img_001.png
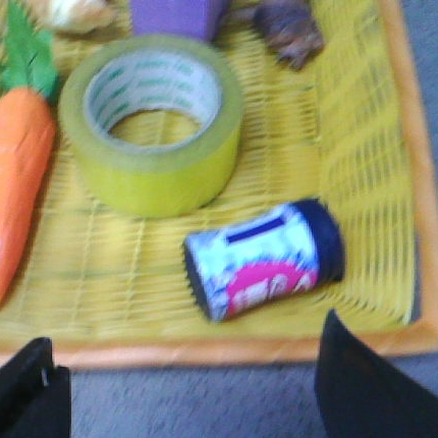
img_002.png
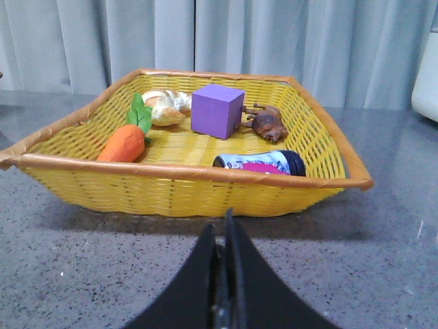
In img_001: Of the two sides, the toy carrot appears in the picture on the left.
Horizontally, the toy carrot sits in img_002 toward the left.
